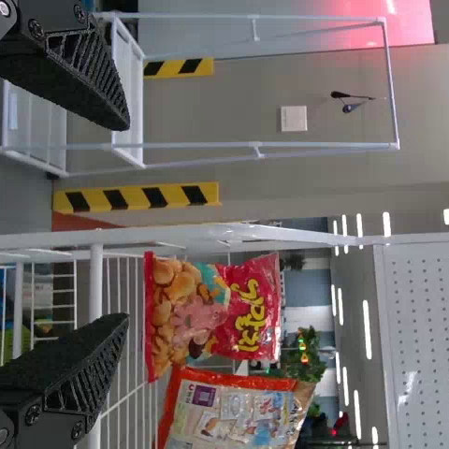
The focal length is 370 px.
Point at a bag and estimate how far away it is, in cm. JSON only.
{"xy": [212, 409], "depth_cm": 50.7}
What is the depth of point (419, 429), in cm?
57.4
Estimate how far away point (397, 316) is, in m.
0.60
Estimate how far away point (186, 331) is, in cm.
50.5
